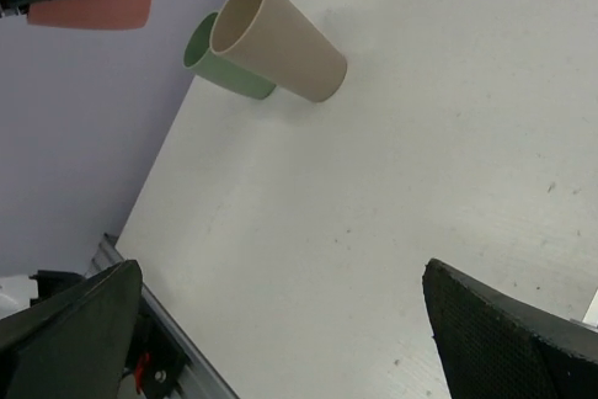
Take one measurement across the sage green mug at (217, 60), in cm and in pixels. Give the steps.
Physical span ~ 10.4 cm
Edges: (194, 32), (246, 95)
Span in pixels = sqrt((246 - 194)**2 + (95 - 32)**2) = 82 px
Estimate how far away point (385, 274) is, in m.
0.38
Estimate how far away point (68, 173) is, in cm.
79.2
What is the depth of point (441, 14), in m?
0.44
